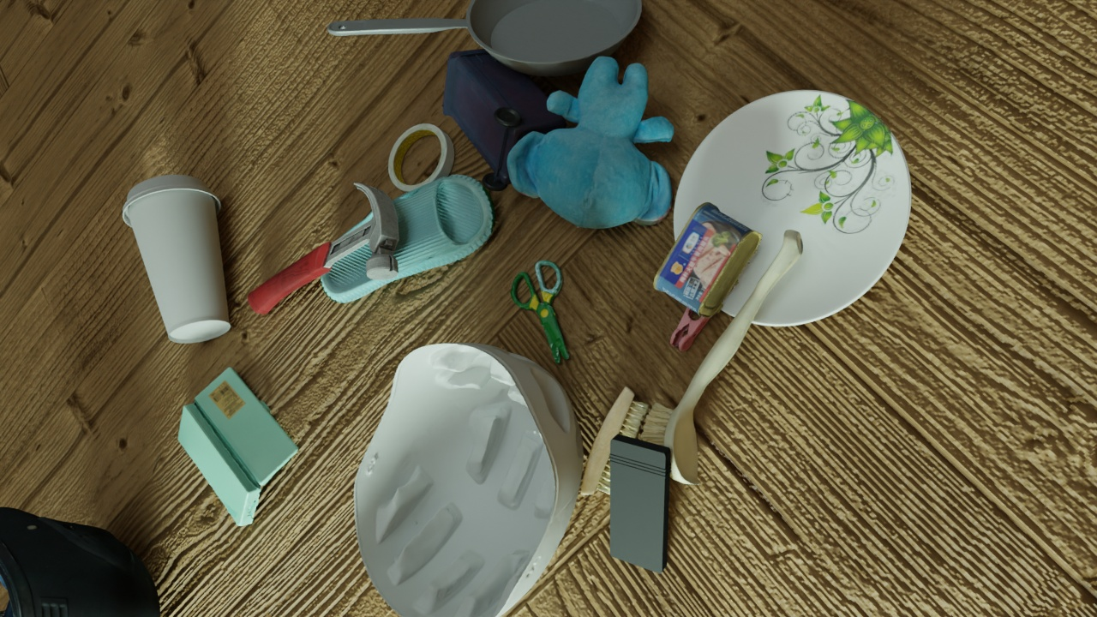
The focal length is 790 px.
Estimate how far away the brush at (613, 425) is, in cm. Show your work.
Edges: (634, 393), (583, 496)
Actual size across the view ≈ 11.6 cm
Apparent size = √((634 - 583)² + (496 - 393)²) = 115 px
Depth = focal length · actual size / apparent size = 790 · 11.6 / 115 = 79.7 cm
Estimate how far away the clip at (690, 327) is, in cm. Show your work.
Edges: (698, 314), (675, 348)
Actual size across the view ≈ 4.2 cm
Apparent size = √((698 - 675)² + (348 - 314)²) = 41 px
Depth = focal length · actual size / apparent size = 790 · 4.2 / 41 = 80.9 cm
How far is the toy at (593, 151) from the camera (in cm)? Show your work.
Edges: (599, 56), (599, 229)
Actual size across the view ≈ 18.7 cm
Apparent size = 229 - 56 = 173 px
Depth = focal length · actual size / apparent size = 790 · 18.7 / 173 = 85.4 cm
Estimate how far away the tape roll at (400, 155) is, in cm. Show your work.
Edges: (420, 123), (420, 187)
Actual size across the view ≈ 8.3 cm
Apparent size = 187 - 123 = 64 px
Depth = focal length · actual size / apparent size = 790 · 8.3 / 64 = 102.5 cm
